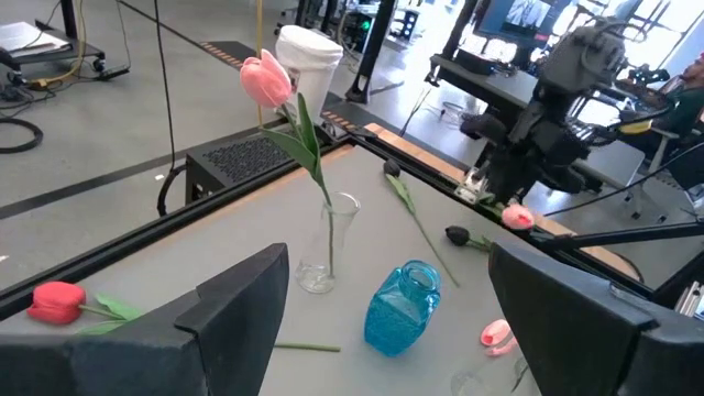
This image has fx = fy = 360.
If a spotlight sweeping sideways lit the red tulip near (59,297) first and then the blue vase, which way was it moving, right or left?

Right.

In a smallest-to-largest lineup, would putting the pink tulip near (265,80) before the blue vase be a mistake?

No.

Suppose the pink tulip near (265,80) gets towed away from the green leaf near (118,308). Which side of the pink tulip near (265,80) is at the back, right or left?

Left.

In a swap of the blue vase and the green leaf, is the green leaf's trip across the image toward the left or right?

Right.

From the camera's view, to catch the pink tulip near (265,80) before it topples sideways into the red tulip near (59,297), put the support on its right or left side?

Left.

